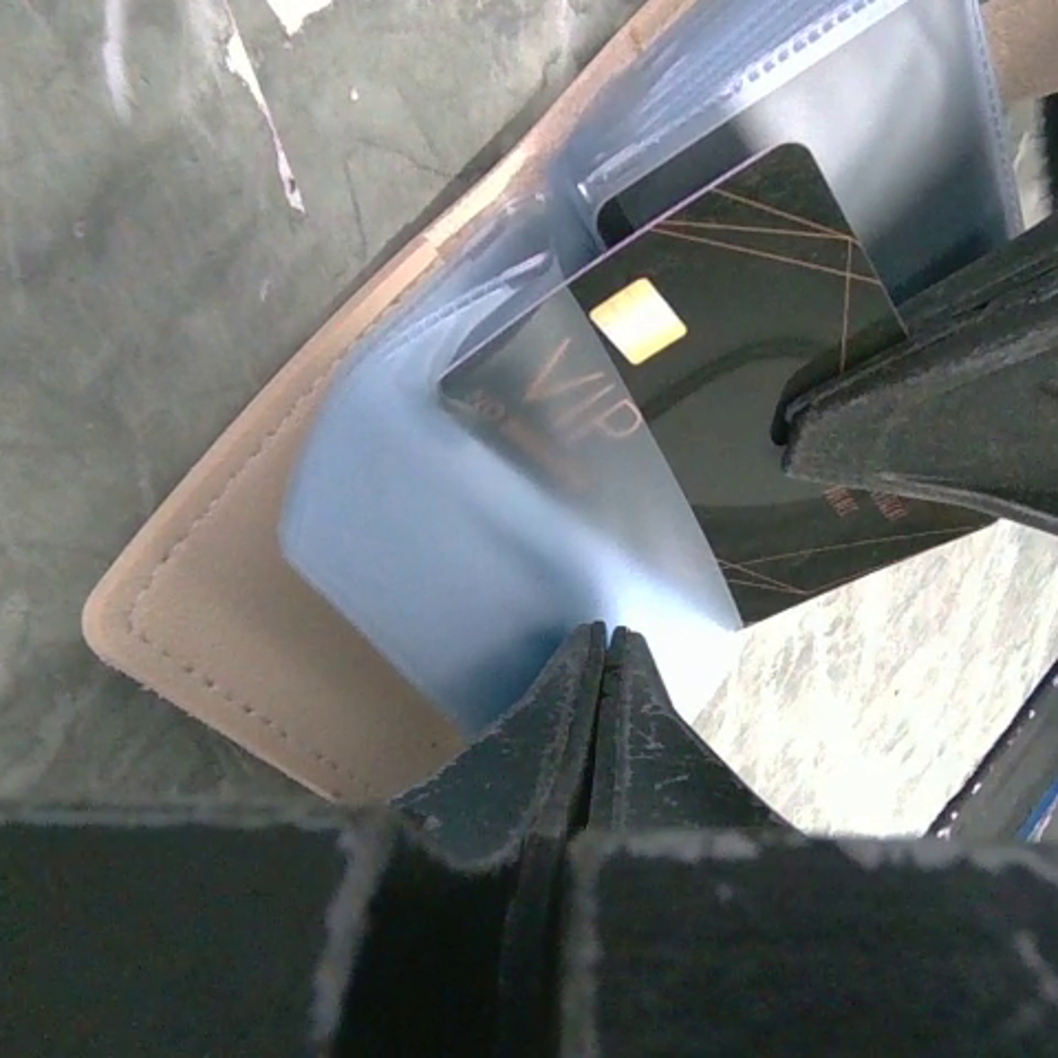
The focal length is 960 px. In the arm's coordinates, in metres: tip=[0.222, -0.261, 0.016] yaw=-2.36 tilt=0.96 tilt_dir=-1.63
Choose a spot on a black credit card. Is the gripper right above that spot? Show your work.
Black credit card: at (732, 303)
Spot straight below the gripper: (574, 631)
Offset right in the image ≈ 0.005 m
Offset up in the image ≈ 0.053 m
Image right, in the arm's axes = (cos(yaw), sin(yaw)) = (cos(-2.36), sin(-2.36)) = (-0.710, -0.704)
Image up, in the arm's axes = (-sin(yaw), cos(yaw)) = (0.704, -0.710)
Move = offset right × image right + offset up × image up = 0.005 × (-0.710, -0.704) + 0.053 × (0.704, -0.710) = (0.034, -0.041) m
Goal = tip + move = (0.222, -0.261) + (0.034, -0.041) = (0.256, -0.302) m
Distance to move = √(0.034² + (-0.041)²) = 0.053 m
Lined up (within 0.02 m)? 0.053 ≥ 0.02, so no
